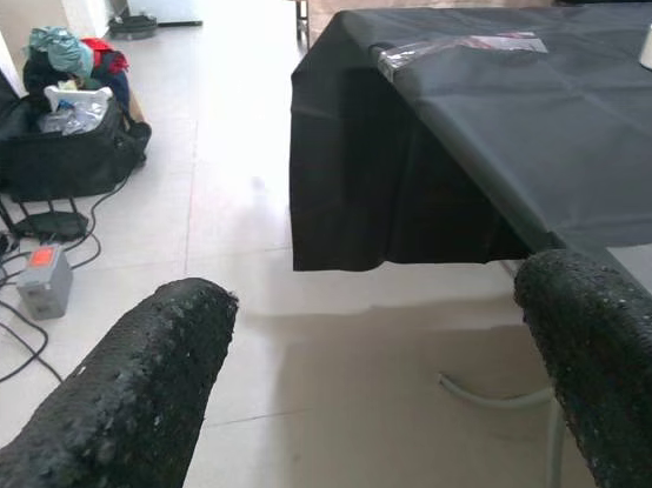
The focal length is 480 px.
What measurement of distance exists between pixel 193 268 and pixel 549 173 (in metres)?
1.19

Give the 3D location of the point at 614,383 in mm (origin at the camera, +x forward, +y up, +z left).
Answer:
(69, -21, -43)

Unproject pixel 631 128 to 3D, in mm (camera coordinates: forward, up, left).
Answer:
(344, 84, -222)

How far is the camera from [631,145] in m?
0.32

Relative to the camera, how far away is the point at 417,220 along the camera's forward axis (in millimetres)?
879

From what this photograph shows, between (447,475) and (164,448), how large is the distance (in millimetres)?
905

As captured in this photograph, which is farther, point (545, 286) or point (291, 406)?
point (291, 406)

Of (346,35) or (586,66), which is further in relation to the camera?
(346,35)

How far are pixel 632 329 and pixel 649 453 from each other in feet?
0.06

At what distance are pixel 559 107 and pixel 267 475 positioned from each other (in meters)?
0.78

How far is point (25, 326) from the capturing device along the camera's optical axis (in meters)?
1.23

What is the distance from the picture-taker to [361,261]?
3.193ft

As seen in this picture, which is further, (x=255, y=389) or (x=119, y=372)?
(x=255, y=389)

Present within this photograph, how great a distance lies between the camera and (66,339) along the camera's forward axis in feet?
3.88

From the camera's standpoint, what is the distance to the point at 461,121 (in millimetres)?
358

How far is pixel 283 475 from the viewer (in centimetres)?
87.0

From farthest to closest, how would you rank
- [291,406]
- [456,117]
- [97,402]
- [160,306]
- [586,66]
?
1. [291,406]
2. [586,66]
3. [456,117]
4. [160,306]
5. [97,402]

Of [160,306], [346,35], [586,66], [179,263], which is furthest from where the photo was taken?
[179,263]

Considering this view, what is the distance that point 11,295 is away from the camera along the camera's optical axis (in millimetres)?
1311

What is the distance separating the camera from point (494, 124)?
353 mm

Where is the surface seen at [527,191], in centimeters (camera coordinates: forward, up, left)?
(27.7, 3.0, -11.7)

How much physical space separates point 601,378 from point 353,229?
84.4cm

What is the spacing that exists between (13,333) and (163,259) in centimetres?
39.2
